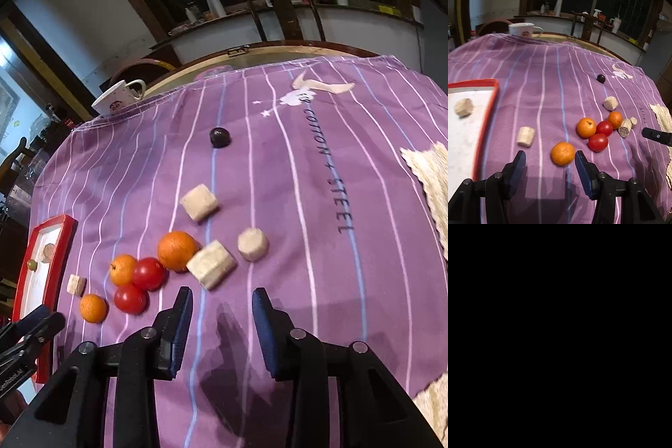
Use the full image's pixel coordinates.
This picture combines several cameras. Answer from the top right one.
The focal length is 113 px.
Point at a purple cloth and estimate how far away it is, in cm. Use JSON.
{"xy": [543, 95], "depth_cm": 22.6}
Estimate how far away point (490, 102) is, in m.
0.173
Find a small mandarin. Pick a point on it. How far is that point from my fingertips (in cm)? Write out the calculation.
Where the fingertips would meet: pixel (550, 152), depth ≈ 13.1 cm
Small mandarin: pixel (563, 153), depth ≈ 14.7 cm
Forward = object depth - fingertip depth = 14.7 - 13.1 = 1.6 cm
Right of the fingertips ≈ 1.7 cm
Down from the fingertips ≈ 0.6 cm
Total distance = √(forward² + right² + down²) = √(1.6² + 1.7² + 0.6²) = 2.4 cm
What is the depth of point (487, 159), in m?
0.149
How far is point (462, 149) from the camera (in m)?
0.148
